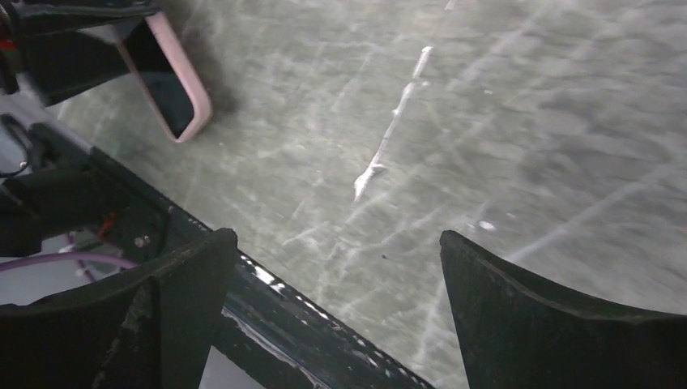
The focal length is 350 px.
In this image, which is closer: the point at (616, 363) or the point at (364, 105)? The point at (616, 363)
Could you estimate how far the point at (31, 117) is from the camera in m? ~0.385 m
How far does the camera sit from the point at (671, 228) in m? ~0.185 m
